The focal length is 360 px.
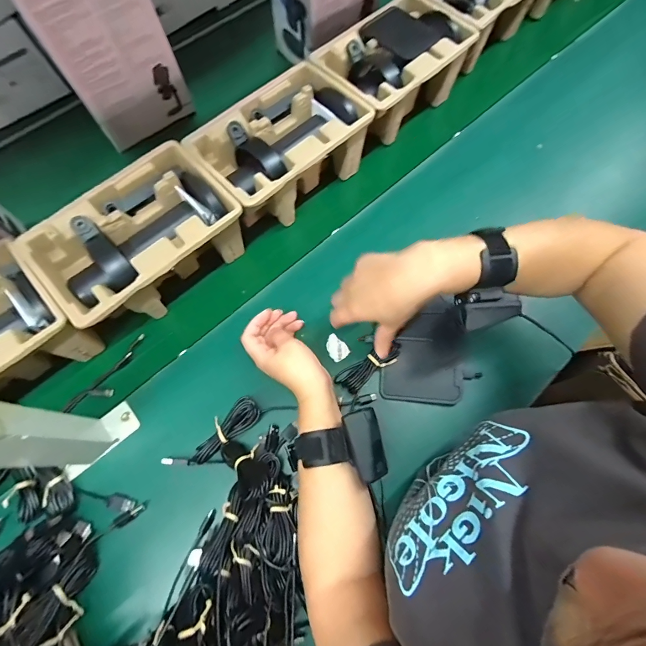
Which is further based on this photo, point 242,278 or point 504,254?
point 242,278

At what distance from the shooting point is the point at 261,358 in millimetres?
405

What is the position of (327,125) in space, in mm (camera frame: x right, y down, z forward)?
(6, -262, 474)

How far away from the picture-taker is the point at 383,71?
534mm

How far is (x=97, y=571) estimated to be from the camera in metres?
0.384

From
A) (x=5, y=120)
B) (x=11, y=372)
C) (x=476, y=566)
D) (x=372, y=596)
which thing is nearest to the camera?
(x=476, y=566)

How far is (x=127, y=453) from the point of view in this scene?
424 mm

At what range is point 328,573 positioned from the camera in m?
0.327

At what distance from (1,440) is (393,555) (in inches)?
12.78

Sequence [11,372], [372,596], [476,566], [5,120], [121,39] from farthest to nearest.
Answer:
[5,120] > [121,39] > [11,372] > [372,596] > [476,566]

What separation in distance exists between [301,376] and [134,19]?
20.76 inches

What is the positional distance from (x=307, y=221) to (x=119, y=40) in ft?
1.148

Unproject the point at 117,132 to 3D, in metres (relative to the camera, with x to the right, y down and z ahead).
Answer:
(-0.323, -0.300, 0.561)

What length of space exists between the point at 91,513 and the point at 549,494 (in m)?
0.455

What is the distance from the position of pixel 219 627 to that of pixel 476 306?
14.66 inches

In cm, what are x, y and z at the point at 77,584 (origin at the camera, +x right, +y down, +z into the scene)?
(-25.1, 26.8, 36.6)

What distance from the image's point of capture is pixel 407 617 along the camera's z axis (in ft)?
0.794

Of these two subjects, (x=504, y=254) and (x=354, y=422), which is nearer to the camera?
(x=504, y=254)

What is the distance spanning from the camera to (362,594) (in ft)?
1.026

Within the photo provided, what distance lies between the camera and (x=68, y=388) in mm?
463

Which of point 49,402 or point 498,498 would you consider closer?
point 498,498

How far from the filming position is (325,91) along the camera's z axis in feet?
1.665

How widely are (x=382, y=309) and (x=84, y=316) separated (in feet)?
1.040
